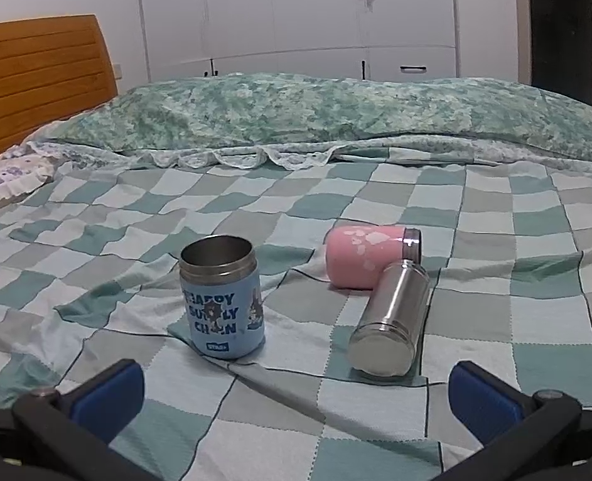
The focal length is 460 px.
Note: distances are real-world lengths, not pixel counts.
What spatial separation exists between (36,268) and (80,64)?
153.6cm

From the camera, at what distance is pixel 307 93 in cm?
126.0

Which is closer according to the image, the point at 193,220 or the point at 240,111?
the point at 193,220

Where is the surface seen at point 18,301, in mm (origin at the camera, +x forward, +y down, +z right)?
(611, 89, -416)

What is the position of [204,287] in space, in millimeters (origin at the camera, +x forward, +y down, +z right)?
(436, 44, -86)

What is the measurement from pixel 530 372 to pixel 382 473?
0.19m

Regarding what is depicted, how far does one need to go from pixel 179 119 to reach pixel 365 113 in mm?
546

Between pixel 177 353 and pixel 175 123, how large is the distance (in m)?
0.98

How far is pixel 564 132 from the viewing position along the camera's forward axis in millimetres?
969

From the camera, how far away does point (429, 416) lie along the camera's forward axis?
0.37m

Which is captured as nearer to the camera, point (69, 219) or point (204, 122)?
point (69, 219)

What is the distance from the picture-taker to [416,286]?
49.1 centimetres

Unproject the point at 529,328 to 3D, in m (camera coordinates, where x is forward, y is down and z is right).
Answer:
(0.462, 0.095, 0.255)

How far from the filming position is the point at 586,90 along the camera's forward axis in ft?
9.58

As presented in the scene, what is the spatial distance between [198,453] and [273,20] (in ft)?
7.30

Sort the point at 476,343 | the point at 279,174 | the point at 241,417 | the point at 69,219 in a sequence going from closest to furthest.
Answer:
the point at 241,417 → the point at 476,343 → the point at 69,219 → the point at 279,174

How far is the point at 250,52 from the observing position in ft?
7.47

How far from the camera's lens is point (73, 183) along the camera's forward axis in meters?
1.10

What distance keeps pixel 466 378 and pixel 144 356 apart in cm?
42.5

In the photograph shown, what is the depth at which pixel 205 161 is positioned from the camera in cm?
113.5

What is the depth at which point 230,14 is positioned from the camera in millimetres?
2224

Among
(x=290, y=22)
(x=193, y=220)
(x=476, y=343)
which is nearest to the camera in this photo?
(x=476, y=343)

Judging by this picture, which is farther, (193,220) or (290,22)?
(290,22)
